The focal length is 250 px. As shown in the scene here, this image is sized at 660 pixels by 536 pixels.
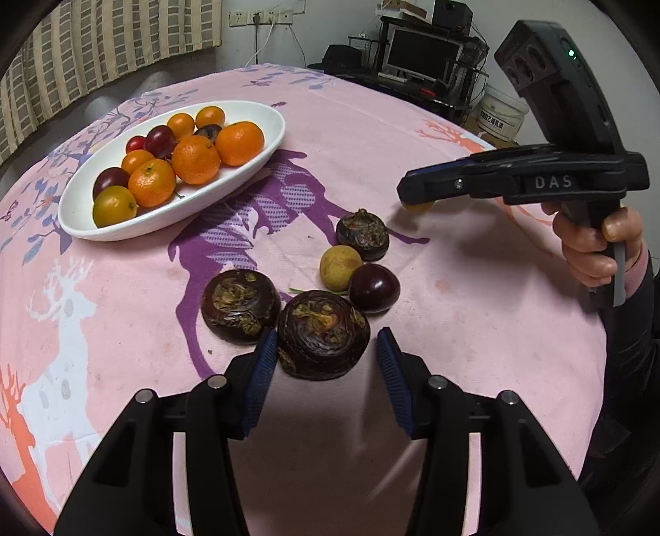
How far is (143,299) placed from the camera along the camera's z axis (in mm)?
132

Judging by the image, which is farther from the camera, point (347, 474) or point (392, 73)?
point (392, 73)

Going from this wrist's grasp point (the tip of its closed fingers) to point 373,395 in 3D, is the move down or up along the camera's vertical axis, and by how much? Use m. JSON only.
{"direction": "down", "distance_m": 0.025}

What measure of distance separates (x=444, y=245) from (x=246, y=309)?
0.15 m

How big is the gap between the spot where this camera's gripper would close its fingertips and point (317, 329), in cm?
2.5

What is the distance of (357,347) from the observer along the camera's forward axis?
110mm

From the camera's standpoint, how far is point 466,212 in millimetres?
204

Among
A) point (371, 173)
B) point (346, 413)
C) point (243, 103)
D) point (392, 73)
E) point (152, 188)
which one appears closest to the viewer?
point (346, 413)

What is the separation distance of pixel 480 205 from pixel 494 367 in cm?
16.5

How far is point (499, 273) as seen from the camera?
0.16 metres

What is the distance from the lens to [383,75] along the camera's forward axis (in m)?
0.91

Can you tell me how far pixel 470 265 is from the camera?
16.7 centimetres

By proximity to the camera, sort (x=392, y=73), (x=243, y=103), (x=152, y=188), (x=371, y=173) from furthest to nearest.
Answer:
(x=392, y=73), (x=243, y=103), (x=371, y=173), (x=152, y=188)

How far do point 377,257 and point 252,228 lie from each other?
0.09 metres

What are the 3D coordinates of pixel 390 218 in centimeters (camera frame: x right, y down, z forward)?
(5.0, -4.1, 19.1)

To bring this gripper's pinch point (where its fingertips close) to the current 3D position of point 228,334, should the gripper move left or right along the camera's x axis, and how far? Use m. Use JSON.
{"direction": "left", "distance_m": 0.047}

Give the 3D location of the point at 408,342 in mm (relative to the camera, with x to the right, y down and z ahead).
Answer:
(45, 39, 131)

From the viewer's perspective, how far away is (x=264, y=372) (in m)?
0.09

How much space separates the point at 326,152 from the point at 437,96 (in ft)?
3.05

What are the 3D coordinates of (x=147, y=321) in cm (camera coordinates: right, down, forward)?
(-10.9, 3.0, 12.4)

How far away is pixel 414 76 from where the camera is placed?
3.487ft

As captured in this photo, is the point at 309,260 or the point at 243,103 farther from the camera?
the point at 243,103

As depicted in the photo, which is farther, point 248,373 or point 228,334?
point 228,334

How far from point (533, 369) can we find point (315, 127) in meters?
0.33

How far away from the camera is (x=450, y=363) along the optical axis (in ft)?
0.40

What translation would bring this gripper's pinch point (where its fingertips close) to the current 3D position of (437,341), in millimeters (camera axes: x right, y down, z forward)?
(64, 5, 1)
